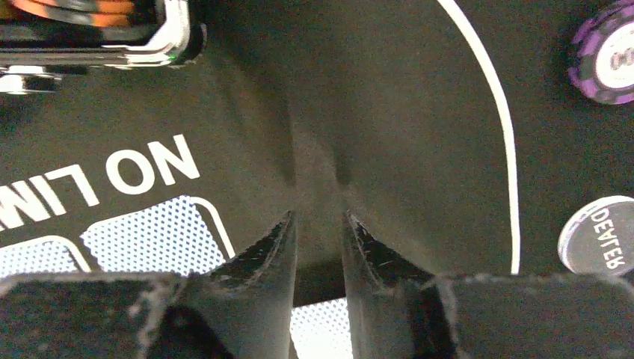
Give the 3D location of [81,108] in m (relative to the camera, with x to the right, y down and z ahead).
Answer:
(-0.107, -0.032, 0.143)

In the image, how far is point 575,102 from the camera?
0.152 metres

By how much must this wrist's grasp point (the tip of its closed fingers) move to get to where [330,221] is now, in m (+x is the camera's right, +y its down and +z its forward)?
(0.006, 0.004, 0.019)

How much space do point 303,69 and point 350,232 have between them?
75 millimetres

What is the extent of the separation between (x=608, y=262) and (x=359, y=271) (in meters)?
0.184

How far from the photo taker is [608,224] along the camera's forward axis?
173 millimetres

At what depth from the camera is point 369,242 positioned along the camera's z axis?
0.103 meters

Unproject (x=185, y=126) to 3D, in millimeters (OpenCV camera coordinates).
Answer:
(-62, -25, 148)

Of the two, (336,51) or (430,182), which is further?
(430,182)

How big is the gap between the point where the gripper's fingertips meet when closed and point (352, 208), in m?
0.025

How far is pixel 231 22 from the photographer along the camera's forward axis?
0.134 metres

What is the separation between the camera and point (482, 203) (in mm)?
169

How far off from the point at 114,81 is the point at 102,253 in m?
0.091

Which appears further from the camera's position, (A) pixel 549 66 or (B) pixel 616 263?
(B) pixel 616 263

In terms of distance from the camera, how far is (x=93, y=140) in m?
0.148

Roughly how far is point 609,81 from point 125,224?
0.779 feet

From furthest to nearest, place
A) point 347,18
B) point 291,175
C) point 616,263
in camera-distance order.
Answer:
point 616,263 > point 291,175 > point 347,18

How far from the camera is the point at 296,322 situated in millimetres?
190

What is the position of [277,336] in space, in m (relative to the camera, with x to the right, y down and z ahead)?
(-0.012, 0.042, 0.086)

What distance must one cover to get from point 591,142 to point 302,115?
0.145 m

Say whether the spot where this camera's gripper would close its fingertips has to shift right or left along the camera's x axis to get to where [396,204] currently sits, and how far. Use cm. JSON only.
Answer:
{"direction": "right", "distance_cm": 4.0}

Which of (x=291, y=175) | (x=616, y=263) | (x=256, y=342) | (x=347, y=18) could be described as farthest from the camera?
(x=616, y=263)

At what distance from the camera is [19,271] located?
170 millimetres

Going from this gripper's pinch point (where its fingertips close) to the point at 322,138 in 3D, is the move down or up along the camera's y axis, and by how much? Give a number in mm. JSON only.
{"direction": "up", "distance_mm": 37}

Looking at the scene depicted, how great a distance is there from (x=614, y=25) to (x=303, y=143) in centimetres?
13.9

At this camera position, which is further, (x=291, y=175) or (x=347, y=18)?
(x=291, y=175)

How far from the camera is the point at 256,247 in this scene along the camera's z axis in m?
0.100
